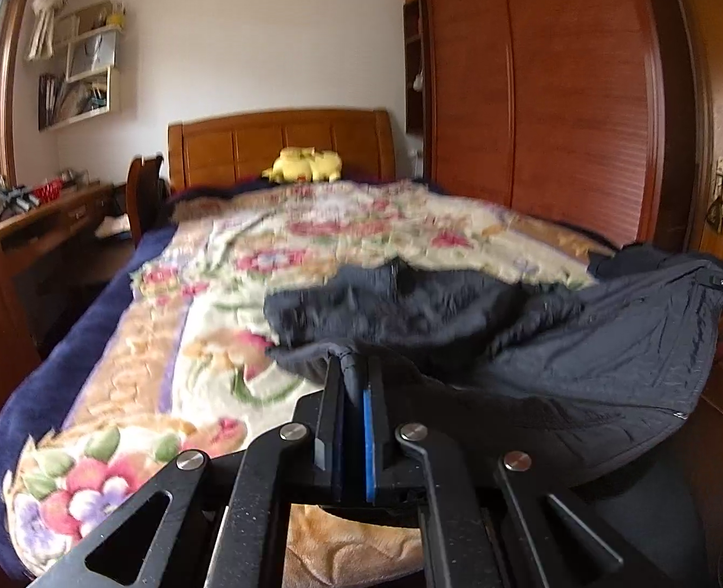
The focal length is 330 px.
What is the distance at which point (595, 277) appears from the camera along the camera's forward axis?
0.719m

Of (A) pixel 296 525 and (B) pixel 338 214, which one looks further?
(B) pixel 338 214

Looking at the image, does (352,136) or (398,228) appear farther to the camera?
(352,136)

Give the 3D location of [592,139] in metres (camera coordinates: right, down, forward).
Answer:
(0.809, -0.529, 0.866)

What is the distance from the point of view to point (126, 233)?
1247 mm

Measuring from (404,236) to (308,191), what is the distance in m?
0.824

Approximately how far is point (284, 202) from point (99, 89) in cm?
137.0

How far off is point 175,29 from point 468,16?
1.720m

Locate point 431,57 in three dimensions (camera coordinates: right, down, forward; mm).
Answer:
(427, -1400, 1595)

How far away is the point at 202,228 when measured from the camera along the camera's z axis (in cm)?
118.9

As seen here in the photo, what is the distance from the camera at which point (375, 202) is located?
4.958ft

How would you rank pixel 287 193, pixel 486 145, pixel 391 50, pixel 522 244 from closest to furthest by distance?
pixel 522 244, pixel 486 145, pixel 287 193, pixel 391 50

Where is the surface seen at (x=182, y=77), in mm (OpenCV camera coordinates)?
(-1087, -1313, 1502)

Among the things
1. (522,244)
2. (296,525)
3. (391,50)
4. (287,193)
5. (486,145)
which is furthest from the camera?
(391,50)

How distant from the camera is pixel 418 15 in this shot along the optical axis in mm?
1621

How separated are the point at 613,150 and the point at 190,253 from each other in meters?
1.419

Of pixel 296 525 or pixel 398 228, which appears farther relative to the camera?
pixel 398 228

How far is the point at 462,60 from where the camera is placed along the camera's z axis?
1.376 m

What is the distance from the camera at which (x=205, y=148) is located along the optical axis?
168.0 centimetres

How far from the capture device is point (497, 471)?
6.5 cm

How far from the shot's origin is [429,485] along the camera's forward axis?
2.36 inches

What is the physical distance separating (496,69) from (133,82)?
6.717ft

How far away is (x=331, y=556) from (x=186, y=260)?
0.885 m
